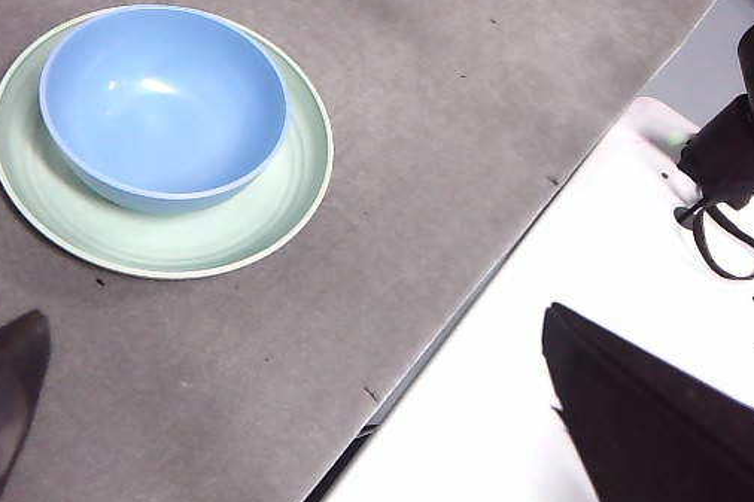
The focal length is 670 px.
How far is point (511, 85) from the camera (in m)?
0.537
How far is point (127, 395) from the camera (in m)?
0.338
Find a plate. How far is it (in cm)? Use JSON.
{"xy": [222, 237], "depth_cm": 39.7}
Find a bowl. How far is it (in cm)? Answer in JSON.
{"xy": [163, 102], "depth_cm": 44.1}
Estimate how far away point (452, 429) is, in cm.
36.9
